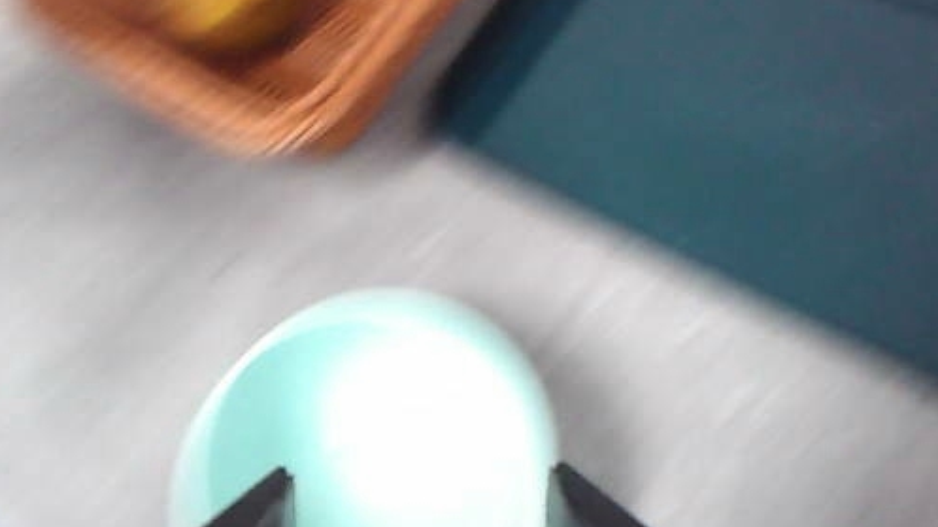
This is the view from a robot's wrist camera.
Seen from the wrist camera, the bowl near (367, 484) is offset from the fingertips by 20 millimetres to the left.
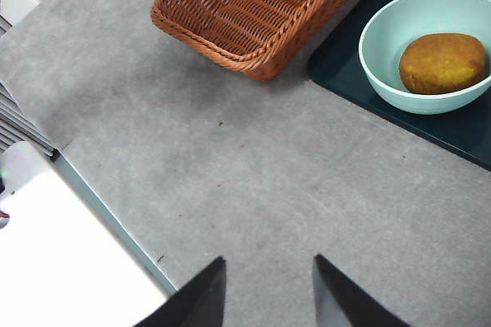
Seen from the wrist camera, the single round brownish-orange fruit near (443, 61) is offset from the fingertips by 144 millimetres to the right.
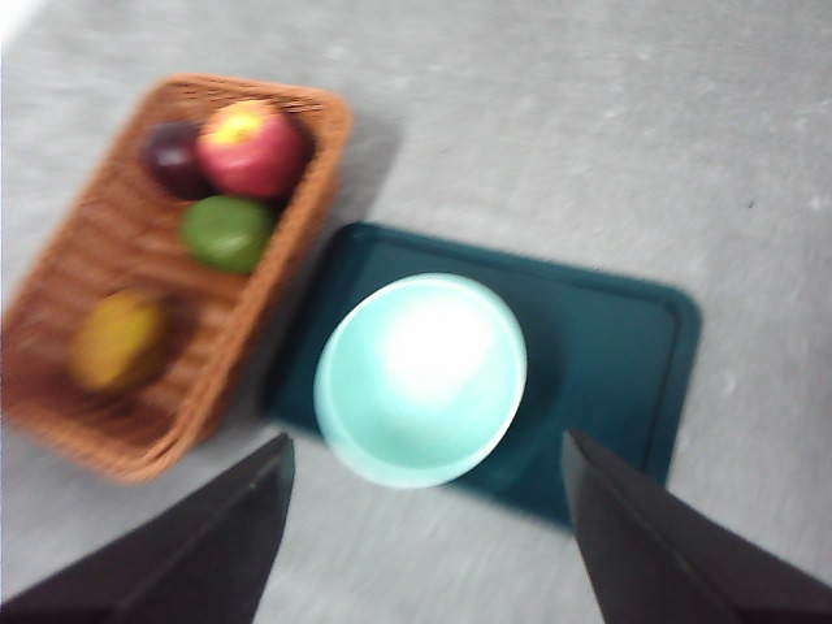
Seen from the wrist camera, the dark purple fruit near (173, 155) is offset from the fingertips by 188 millimetres to the left.
